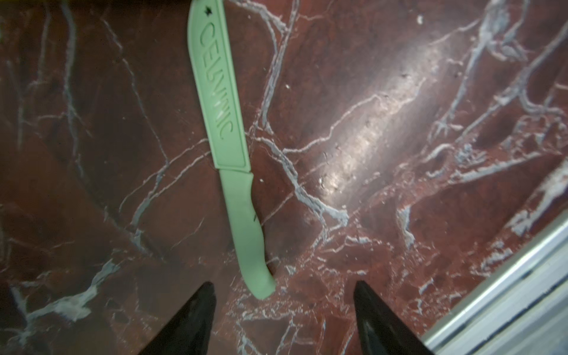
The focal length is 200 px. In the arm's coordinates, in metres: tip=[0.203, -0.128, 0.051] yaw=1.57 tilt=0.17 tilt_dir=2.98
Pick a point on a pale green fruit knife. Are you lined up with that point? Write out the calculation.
Pale green fruit knife: at (234, 154)
Spot straight below the gripper: (281, 238)
Offset right in the picture ~ -0.025 m
Offset up in the picture ~ 0.055 m
Picture right, in the arm's axes = (cos(yaw), sin(yaw)) = (cos(1.57), sin(1.57)) = (0.001, 1.000)
Picture up, in the arm's axes = (-sin(yaw), cos(yaw)) = (-1.000, 0.001)
Move = offset right * picture right + offset up * picture up = -0.025 * (0.001, 1.000) + 0.055 * (-1.000, 0.001) = (-0.055, -0.025) m
New position = tip + move = (0.203, -0.128) + (-0.055, -0.025) = (0.148, -0.153) m
Distance to move = sqrt((-0.055)**2 + (-0.025)**2) = 0.060 m
Lined up (within 0.02 m)? 0.060 >= 0.02, so no
